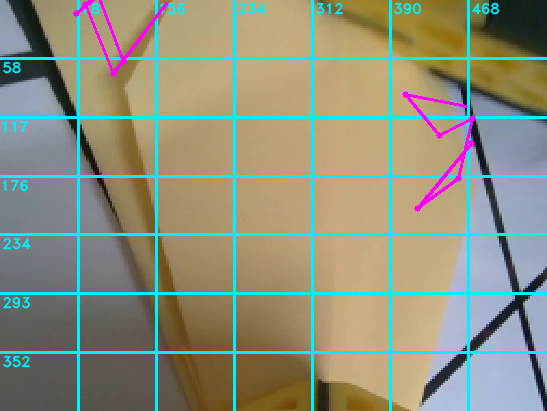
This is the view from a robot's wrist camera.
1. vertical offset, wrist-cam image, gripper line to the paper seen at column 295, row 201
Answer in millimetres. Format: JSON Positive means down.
{"down_mm": -41}
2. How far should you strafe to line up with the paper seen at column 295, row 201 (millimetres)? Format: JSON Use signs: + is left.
{"left_mm": 6}
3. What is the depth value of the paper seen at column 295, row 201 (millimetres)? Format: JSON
{"estimate_mm": 91}
